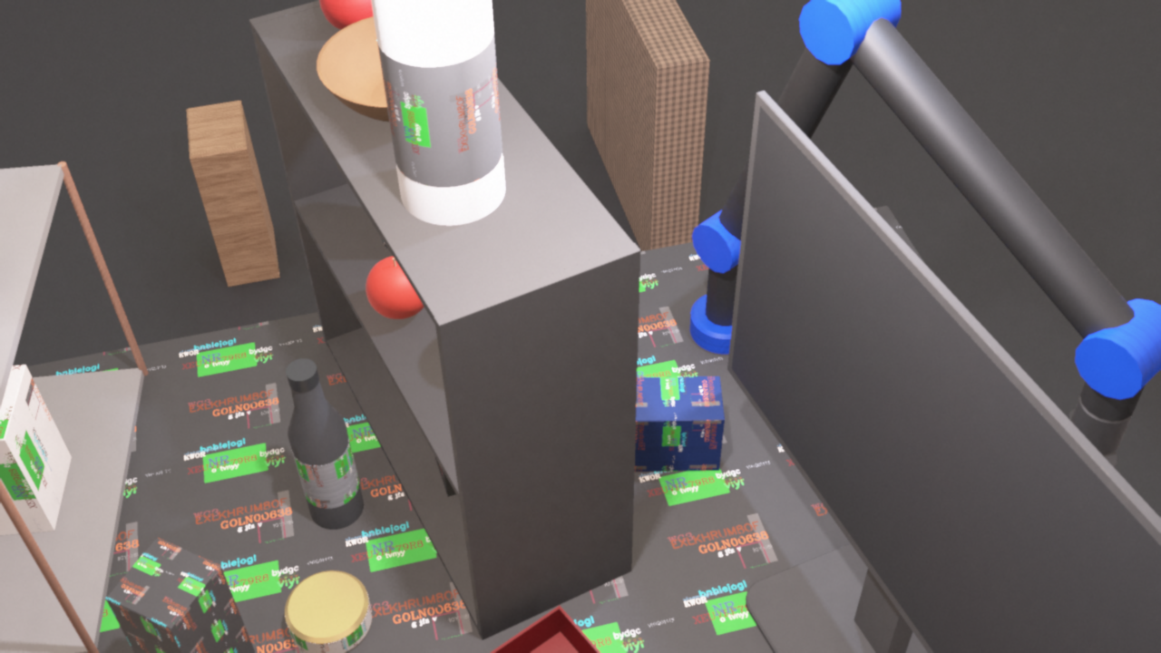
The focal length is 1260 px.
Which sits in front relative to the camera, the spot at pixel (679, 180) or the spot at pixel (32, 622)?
The spot at pixel (32, 622).
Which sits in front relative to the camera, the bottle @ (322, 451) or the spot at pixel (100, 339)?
The bottle @ (322, 451).
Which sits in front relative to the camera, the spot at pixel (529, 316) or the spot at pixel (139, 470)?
The spot at pixel (529, 316).
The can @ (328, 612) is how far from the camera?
About 1.28 meters.
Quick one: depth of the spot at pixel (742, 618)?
About 1.31 meters.
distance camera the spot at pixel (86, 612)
About 1.31 meters.
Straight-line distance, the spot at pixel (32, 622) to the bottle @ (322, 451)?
About 0.35 meters.
